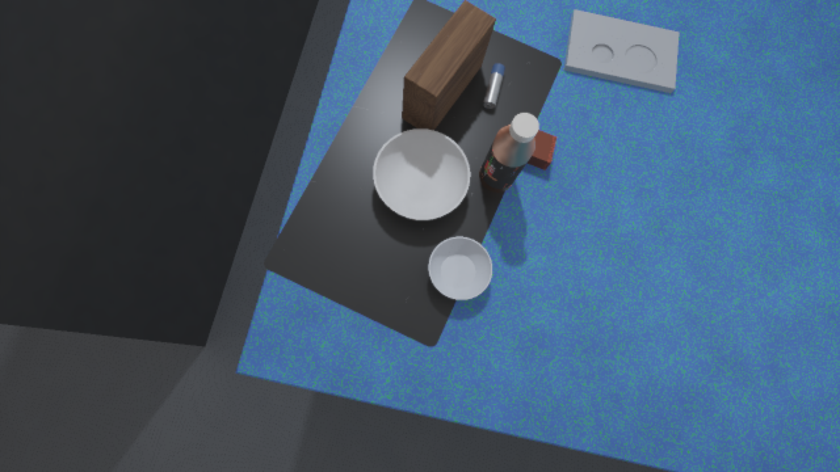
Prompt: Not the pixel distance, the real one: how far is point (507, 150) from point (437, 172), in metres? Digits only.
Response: 0.133

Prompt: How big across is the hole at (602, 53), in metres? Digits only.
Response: 0.034

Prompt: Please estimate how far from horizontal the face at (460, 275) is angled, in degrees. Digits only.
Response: 0

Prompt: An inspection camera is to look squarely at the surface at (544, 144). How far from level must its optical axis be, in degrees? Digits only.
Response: 65

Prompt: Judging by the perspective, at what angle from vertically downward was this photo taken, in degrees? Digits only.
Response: 15

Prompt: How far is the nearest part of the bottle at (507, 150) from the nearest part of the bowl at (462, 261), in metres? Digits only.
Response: 0.083

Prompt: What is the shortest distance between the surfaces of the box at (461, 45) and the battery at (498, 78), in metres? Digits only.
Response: 0.016

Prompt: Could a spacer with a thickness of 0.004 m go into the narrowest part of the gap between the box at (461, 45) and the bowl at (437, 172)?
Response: yes

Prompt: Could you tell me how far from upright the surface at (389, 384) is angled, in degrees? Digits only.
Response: 90

